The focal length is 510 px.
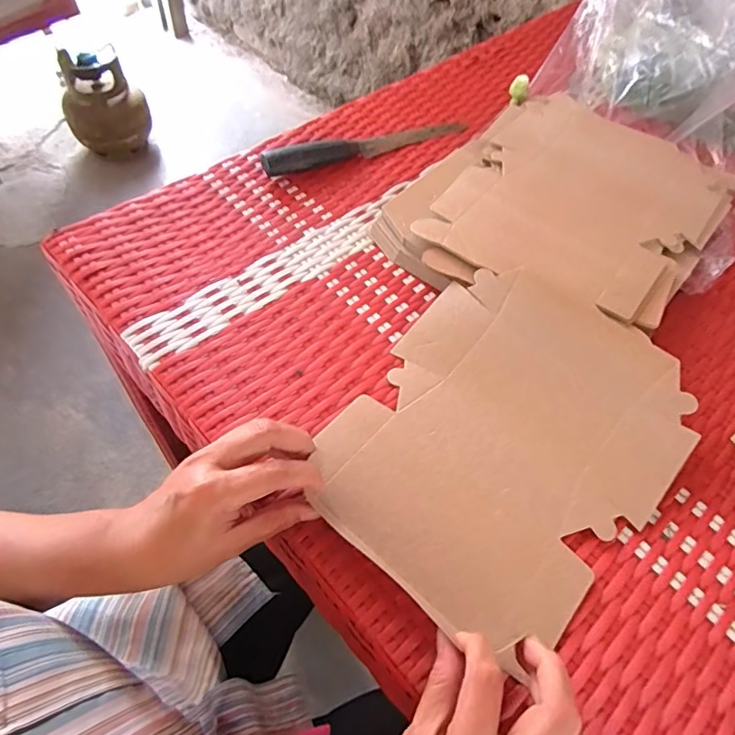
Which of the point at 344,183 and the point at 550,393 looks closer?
the point at 550,393

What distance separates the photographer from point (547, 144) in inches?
21.56

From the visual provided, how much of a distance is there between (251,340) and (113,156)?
1.498 m

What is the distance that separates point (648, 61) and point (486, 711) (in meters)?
0.685

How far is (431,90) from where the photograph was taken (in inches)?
25.37

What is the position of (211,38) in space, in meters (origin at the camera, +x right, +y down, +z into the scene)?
(-0.653, -1.374, 2.105)

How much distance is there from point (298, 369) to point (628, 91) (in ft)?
1.784

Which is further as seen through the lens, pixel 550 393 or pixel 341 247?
pixel 341 247

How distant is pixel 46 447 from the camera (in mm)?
1133

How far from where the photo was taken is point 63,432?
1141 millimetres

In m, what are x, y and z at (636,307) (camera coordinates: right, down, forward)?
(0.223, -0.049, 0.425)

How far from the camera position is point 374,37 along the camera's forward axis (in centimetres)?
160.0

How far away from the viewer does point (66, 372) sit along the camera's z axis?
1.233 metres

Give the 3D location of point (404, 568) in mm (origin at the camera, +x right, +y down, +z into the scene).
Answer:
(24, 128, 324)

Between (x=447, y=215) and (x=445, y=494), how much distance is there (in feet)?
0.833

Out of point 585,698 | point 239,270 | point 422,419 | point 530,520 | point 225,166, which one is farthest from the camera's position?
point 225,166

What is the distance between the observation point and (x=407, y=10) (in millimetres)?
1489

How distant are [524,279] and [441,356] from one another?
3.88 inches

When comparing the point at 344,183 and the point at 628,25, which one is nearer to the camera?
the point at 344,183

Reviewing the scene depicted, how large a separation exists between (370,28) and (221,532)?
1.728 m

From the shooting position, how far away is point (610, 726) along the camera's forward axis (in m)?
0.289

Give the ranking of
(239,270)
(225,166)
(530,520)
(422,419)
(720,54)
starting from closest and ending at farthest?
(530,520) < (422,419) < (239,270) < (225,166) < (720,54)

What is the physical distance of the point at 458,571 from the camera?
1.077ft
